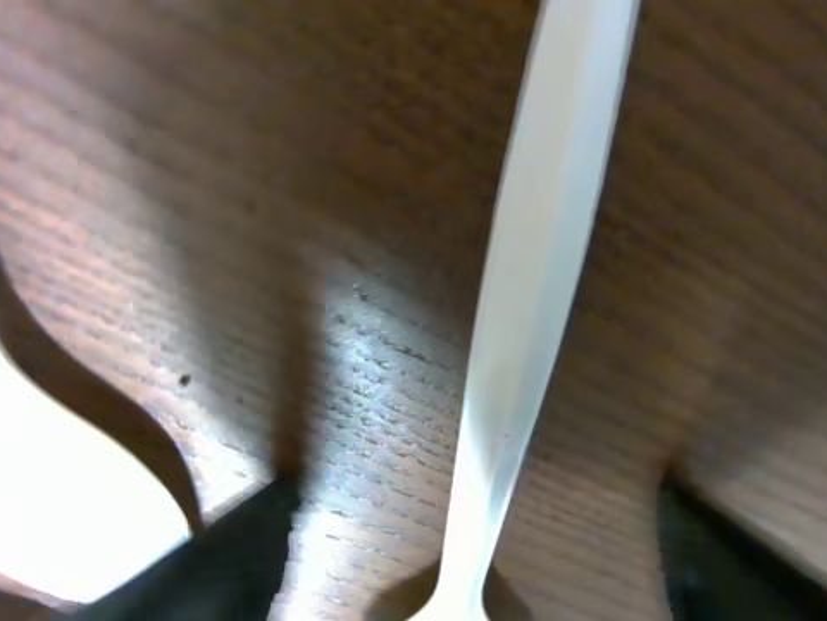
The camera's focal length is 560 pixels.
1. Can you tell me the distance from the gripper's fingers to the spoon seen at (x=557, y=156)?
6.1 centimetres.
